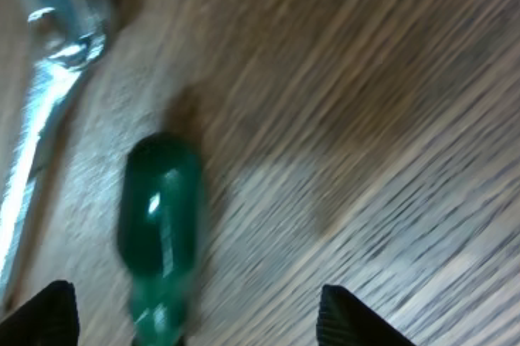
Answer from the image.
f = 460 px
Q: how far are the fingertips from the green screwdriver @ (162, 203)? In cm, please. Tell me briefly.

About 2.2 cm straight-line.

